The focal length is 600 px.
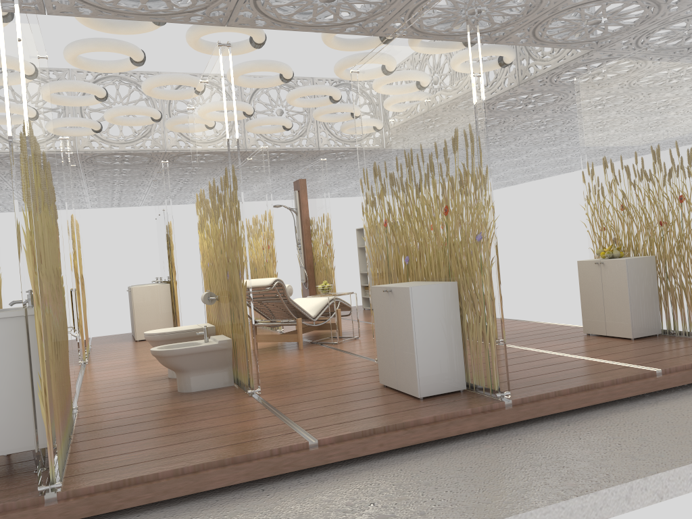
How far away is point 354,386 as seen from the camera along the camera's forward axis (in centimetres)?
440

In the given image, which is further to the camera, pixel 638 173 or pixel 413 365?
pixel 638 173

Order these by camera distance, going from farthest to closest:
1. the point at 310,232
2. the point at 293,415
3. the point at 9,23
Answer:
the point at 310,232
the point at 293,415
the point at 9,23

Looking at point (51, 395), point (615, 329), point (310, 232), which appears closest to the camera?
point (51, 395)

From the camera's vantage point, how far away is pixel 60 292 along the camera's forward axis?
3.69m

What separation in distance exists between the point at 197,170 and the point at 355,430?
11.1ft

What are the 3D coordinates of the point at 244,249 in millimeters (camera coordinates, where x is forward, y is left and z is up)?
(4452, 756, 73)

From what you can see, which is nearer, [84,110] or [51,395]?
[51,395]

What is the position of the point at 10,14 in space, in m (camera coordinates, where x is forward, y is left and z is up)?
(3.00, 1.68, 1.22)

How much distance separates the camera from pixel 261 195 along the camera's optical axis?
852cm

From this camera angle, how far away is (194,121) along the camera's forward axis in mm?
5652

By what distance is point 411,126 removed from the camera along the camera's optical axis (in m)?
4.37

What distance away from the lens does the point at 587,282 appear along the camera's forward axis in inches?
227

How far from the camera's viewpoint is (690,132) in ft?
16.5

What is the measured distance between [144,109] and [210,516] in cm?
613

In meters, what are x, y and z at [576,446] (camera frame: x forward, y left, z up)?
(3.21, -1.23, -1.00)

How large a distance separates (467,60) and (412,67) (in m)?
0.70

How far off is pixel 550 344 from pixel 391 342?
206cm

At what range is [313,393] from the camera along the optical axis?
14.1 ft

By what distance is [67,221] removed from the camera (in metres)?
6.79

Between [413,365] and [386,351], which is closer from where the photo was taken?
[413,365]

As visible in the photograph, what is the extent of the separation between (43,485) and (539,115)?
26.4ft

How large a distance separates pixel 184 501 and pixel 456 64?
295 cm
